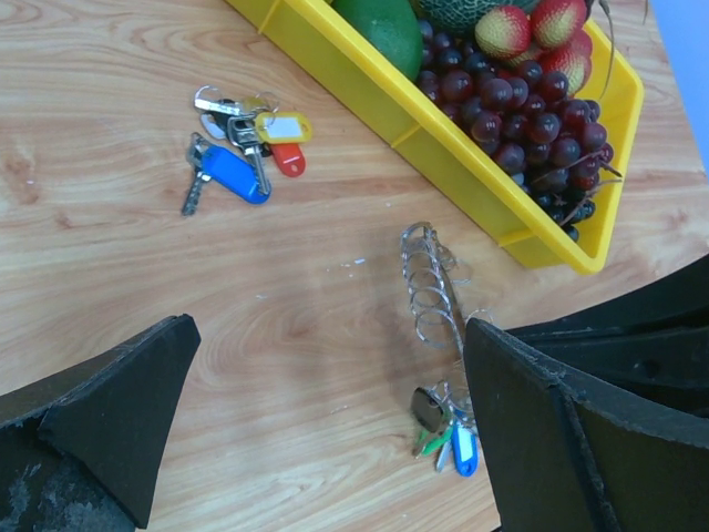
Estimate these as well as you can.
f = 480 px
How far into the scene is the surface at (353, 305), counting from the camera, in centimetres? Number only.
33.0

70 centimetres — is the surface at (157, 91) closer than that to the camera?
Yes.

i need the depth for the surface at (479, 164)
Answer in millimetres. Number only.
334

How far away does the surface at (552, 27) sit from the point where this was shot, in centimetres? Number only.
33.9

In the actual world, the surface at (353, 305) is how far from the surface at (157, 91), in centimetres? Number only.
18.6

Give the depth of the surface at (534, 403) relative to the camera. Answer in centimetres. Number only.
9.9

